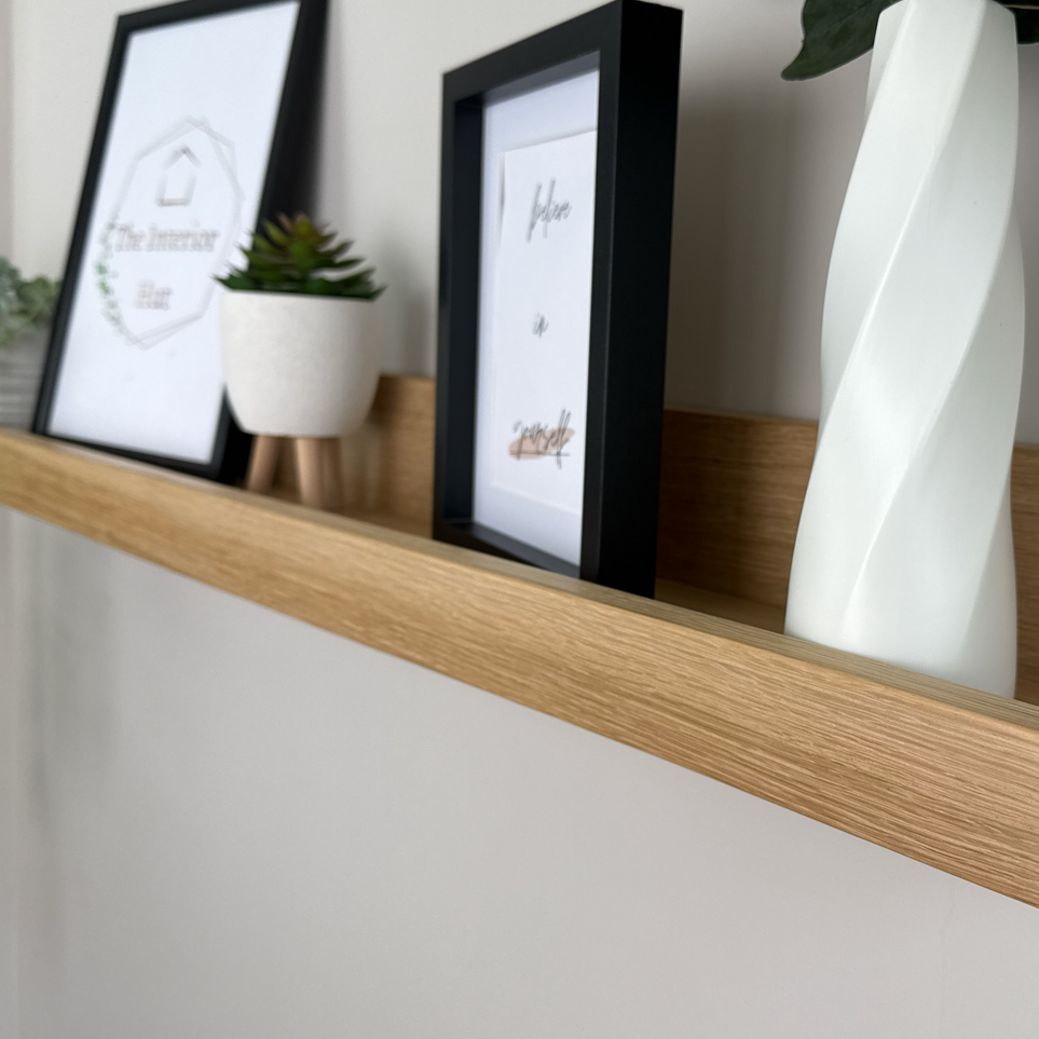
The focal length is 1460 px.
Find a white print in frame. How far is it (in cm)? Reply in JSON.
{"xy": [543, 318], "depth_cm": 64.9}
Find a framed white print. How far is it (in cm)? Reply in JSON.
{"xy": [559, 296], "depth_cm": 63.6}
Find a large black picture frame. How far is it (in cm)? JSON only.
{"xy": [613, 290], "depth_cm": 57.3}
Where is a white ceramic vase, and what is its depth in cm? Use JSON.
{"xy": [921, 364], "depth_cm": 48.0}
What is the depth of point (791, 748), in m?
0.46
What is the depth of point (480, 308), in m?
0.71
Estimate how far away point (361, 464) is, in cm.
87.5
